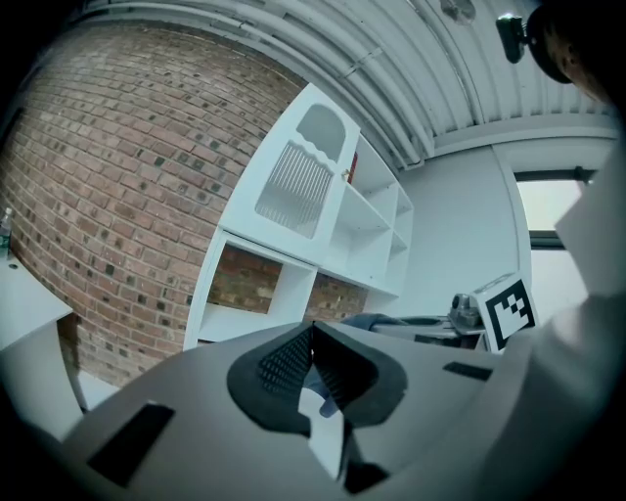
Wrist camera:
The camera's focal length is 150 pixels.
Q1. If I'm looking through this camera, how far away is the spot at pixel 295,200?
A1. 15.4 inches

Q2. Find the distance between the spot at pixel 204,273 and the cloth near 375,321.
A2. 13.2 inches

Q3. Depth-wise, which is further back, the cloth near 375,321 or the spot at pixel 386,123?
A3. the spot at pixel 386,123

Q4. Need depth of the spot at pixel 257,132 from the camera.
A4. 23.9 inches

Q5. For this image, determine the depth of the spot at pixel 415,154.
A5. 42.4 inches

Q6. Say which is more distant from the camera: the spot at pixel 244,297 or the spot at pixel 204,273.
A6. the spot at pixel 244,297

